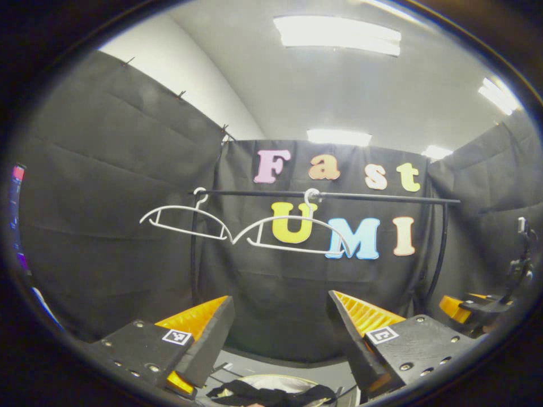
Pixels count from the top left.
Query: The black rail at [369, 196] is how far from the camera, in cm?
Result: 47.6 centimetres.
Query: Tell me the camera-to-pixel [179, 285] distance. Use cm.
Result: 106.7 centimetres.
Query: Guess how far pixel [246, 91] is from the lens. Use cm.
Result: 226.4 centimetres.
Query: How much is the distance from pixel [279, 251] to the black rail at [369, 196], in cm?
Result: 86.4 centimetres.
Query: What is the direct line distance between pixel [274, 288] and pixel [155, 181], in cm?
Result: 113.3 centimetres.
